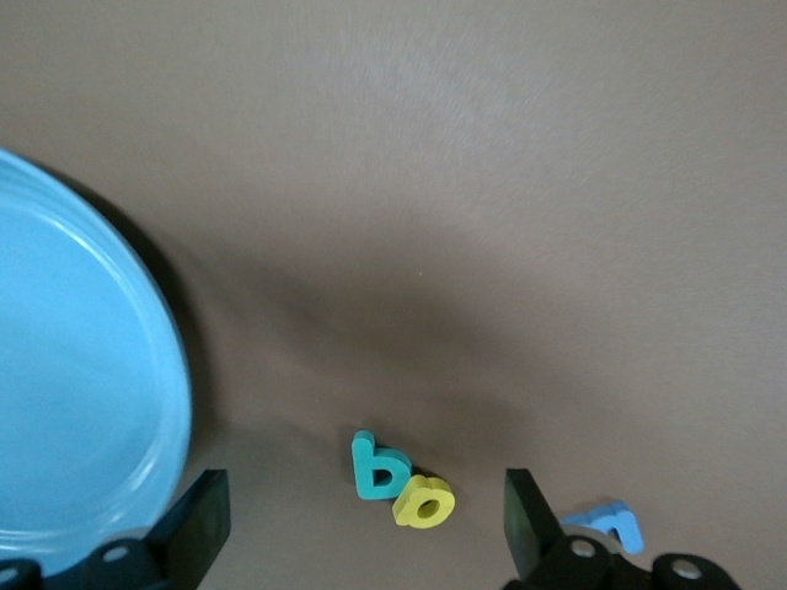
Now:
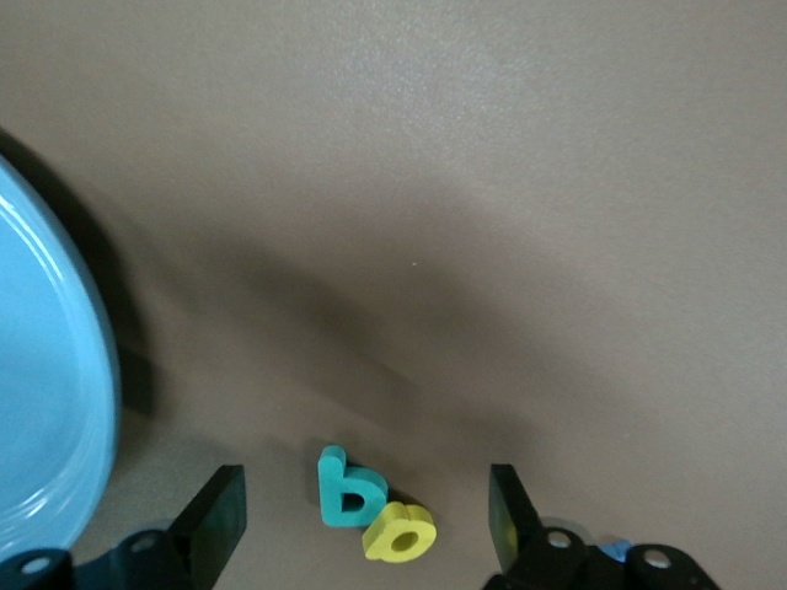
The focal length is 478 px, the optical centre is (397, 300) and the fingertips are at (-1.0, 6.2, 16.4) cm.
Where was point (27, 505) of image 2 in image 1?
[126, 485]
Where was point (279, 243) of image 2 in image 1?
[310, 265]
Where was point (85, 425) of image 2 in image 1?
[164, 420]
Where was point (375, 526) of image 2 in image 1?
[402, 496]
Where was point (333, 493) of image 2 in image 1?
[366, 470]
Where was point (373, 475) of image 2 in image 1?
[399, 454]
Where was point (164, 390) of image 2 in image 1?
[223, 389]
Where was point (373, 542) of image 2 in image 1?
[401, 510]
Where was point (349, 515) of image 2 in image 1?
[380, 489]
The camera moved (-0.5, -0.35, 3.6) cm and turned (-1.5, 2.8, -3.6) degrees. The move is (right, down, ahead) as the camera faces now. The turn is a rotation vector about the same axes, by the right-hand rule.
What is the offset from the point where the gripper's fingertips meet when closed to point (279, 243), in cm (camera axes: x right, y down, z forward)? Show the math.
Same point in image 1: (310, 265)
Lens distortion: small
Without the rotation = (310, 265) rotated by (1.5, -2.8, 3.6) degrees = (288, 246)
Parallax in x = 288 - 279 = 9 px, too small to triangulate
Depth ≈ 16.0 cm
Right of the camera = (x - centre x) · depth / focal length = (279 - 397) · 16.0 / 478 = -3.9 cm
Down from the camera = (y - centre y) · depth / focal length = (243 - 300) · 16.0 / 478 = -1.9 cm
From the fingertips = (right, down, depth) - fingertips = (-3.9, -1.9, 16.0) - (-1.0, 6.2, 16.4) = (-2.9, -8.1, -0.4) cm
Between the fingers? no
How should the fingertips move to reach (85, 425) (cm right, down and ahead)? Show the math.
Same point in image 1: (164, 420)
Lens distortion: small
Without the rotation = (164, 420) rotated by (1.5, -2.8, 3.6) degrees = (129, 394)
Parallax in x = 129 - 85 = 44 px
Pixels from centre = 129 - 397 = -268 px
Depth = (focal length · move right - pixels from centre · move ahead) / parallax = (478 · (-0.5) - (-268) · 3.6) / 44 = (-239 - (-964.8)) / 44 = 725.8 / 44 = 16.5 cm
Right of the camera ≈ -10.9 cm
Down from the camera ≈ 4.4 cm
From the fingertips = (right, down, depth) - fingertips = (-10.9, 4.4, 16.5) - (-1.0, 6.2, 16.4) = (-9.9, -1.8, 0.1) cm
Between the fingers? no
